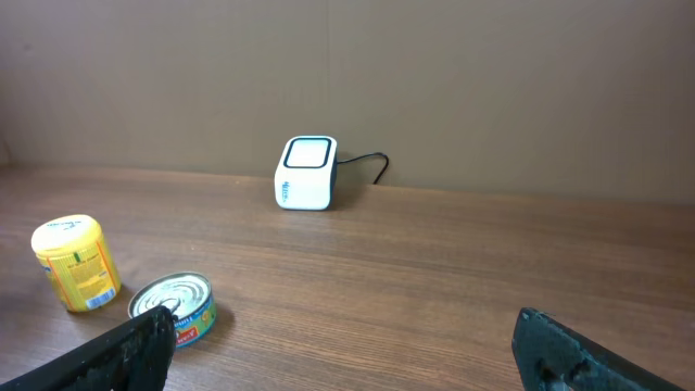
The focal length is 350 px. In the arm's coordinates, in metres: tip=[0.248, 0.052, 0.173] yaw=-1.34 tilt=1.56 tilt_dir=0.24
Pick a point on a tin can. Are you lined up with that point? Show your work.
Tin can: pixel (179, 292)
Spot straight below the gripper: below the image
Gap right in the image ≈ -0.167 m
Gap up in the image ≈ 0.194 m
Image right, in the arm's axes = (cos(yaw), sin(yaw)) = (cos(-1.34), sin(-1.34)) = (0.229, -0.973)
Image up, in the arm's axes = (-sin(yaw), cos(yaw)) = (0.973, 0.229)
Move = gap right * image right + gap up * image up = -0.167 * (0.229, -0.973) + 0.194 * (0.973, 0.229) = (0.151, 0.207) m
Goal = tip + move = (0.248, 0.052) + (0.151, 0.207) = (0.399, 0.259) m
Length of the move = sqrt(0.151^2 + 0.207^2) = 0.256 m
Lined up (within 0.02 m)? 0.256 >= 0.02, so no
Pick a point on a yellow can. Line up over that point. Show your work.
Yellow can: pixel (68, 242)
Spot straight below the gripper: below the image
Gap right in the image ≈ -0.272 m
Gap up in the image ≈ 0.210 m
Image right, in the arm's axes = (cos(yaw), sin(yaw)) = (cos(-1.34), sin(-1.34)) = (0.229, -0.973)
Image up, in the arm's axes = (-sin(yaw), cos(yaw)) = (0.973, 0.229)
Move = gap right * image right + gap up * image up = -0.272 * (0.229, -0.973) + 0.210 * (0.973, 0.229) = (0.142, 0.313) m
Goal = tip + move = (0.248, 0.052) + (0.142, 0.313) = (0.390, 0.365) m
Length of the move = sqrt(0.142^2 + 0.313^2) = 0.344 m
Lined up to begin with (within 0.02 m)? 0.344 >= 0.02, so no
